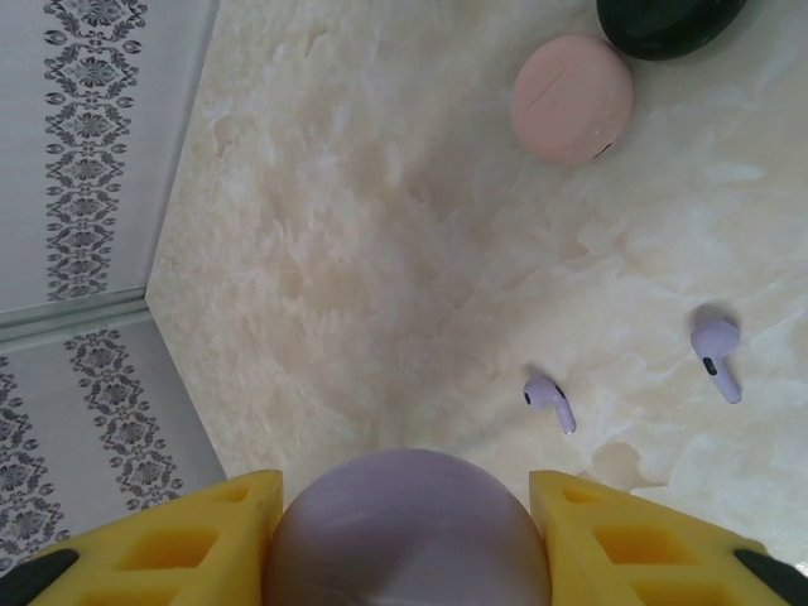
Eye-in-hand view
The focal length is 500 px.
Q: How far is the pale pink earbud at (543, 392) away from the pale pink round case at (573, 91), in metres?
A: 0.137 metres.
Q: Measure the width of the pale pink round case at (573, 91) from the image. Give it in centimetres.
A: 4.7 centimetres.
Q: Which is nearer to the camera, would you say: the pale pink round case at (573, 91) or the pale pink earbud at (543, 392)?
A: The pale pink round case.
